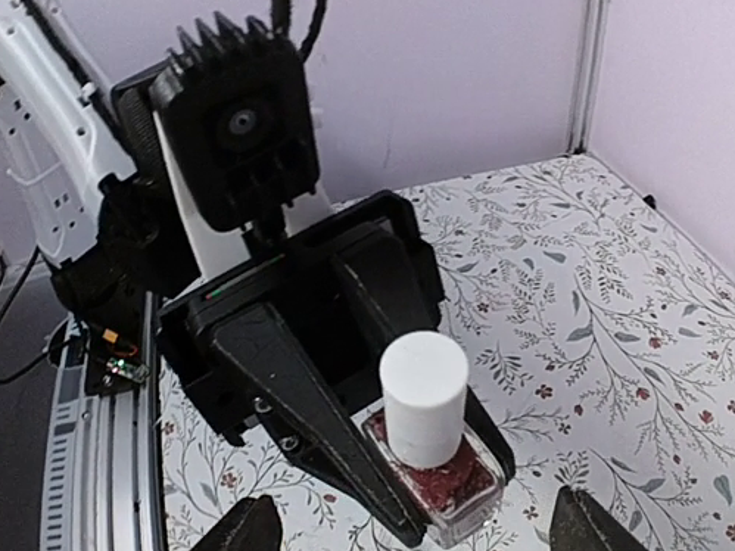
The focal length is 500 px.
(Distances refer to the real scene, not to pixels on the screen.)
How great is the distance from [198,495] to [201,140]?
400 mm

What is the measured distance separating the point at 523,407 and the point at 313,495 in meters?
0.213

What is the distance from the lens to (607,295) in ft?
1.806

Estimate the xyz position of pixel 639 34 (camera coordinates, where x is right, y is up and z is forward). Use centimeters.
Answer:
(40.3, 36.2, 61.4)

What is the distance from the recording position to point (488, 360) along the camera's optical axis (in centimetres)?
50.0

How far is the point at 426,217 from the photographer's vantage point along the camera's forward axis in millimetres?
690

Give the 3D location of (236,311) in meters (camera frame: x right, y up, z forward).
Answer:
(-0.039, -0.011, 0.146)

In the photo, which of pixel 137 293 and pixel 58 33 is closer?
pixel 58 33

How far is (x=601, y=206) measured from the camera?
682 millimetres

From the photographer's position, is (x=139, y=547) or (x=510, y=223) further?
(x=510, y=223)

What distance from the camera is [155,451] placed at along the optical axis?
449 mm

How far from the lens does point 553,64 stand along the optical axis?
0.742 meters

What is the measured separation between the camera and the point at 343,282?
15.2 cm

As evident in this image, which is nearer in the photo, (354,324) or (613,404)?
(354,324)

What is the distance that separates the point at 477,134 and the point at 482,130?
0.035 feet

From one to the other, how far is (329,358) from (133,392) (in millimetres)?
425

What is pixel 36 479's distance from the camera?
42.1 cm

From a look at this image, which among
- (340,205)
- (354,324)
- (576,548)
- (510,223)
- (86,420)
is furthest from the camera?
(340,205)

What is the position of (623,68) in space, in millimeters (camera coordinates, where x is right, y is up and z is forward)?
(402, 328, 675)

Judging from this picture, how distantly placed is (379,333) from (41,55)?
290 millimetres

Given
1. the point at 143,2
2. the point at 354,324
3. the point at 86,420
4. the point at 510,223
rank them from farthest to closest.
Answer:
the point at 510,223 → the point at 143,2 → the point at 86,420 → the point at 354,324

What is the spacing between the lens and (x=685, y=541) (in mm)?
327

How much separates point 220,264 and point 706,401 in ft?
1.614
